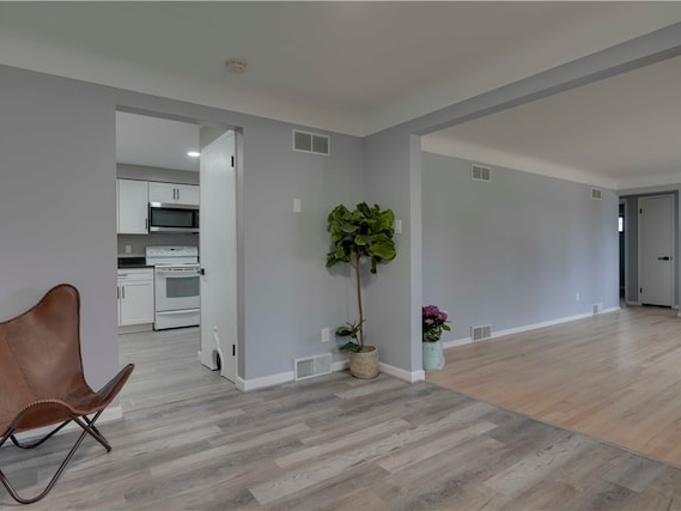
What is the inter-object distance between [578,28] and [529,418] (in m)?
2.50

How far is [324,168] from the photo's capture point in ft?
12.0

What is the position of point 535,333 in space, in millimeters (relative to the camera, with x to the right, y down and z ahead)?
(2656, 1063, 5409)

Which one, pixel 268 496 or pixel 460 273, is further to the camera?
pixel 460 273

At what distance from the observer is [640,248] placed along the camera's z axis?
8.26 metres

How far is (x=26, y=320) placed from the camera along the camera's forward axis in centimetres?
226

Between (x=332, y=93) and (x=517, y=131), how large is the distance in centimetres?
228

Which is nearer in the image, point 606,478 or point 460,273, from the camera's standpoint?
point 606,478

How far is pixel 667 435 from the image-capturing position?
2535 millimetres

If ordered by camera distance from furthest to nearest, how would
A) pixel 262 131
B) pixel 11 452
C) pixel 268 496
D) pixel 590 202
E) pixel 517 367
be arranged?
pixel 590 202 → pixel 517 367 → pixel 262 131 → pixel 11 452 → pixel 268 496

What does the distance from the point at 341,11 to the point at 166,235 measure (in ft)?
16.7

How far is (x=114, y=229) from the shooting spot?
2.65 m

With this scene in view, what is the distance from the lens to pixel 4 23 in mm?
2135

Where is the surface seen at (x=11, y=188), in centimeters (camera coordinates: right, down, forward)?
(-203, -41, 229)

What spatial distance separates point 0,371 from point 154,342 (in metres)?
2.87

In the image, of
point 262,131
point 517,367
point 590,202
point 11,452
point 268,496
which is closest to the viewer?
point 268,496

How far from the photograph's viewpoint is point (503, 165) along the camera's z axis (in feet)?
17.3

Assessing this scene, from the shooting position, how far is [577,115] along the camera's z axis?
3855 mm

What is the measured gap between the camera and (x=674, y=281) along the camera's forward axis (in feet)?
25.4

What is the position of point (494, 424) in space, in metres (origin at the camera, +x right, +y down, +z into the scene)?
(1.04, 1.14, 2.67)

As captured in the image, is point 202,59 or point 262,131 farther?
point 262,131

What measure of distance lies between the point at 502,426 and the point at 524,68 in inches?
93.7

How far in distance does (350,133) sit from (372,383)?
238 centimetres
